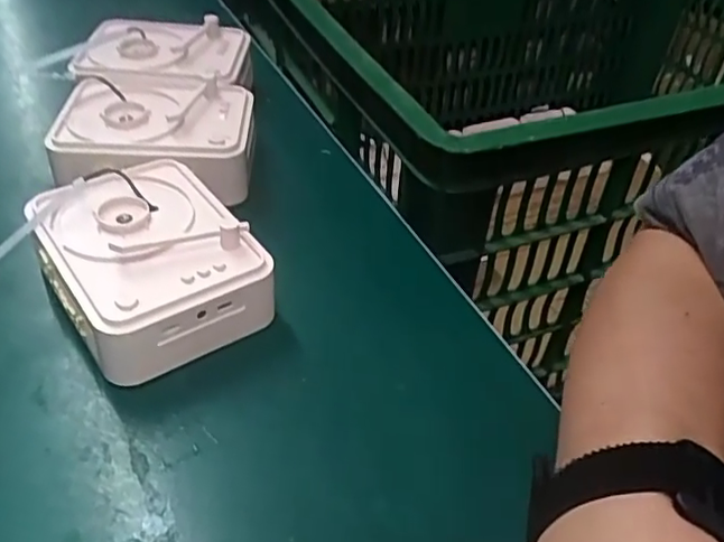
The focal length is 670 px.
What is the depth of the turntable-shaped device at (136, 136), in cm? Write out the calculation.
Endpoints: (48, 130), (253, 156)
Physical size ≈ 14.5 cm
Size in the image = √((253 − 48)² + (156 − 130)²) = 207 px
Distance = focal length × physical size ÷ size in the image = 670 × 14.5 ÷ 207 = 46.9 cm
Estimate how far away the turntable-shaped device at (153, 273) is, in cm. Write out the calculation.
Endpoints: (98, 175), (204, 355)
Physical size ≈ 11.6 cm
Size in the image = √((204 − 98)² + (355 − 175)²) = 209 px
Distance = focal length × physical size ÷ size in the image = 670 × 11.6 ÷ 209 = 37.2 cm
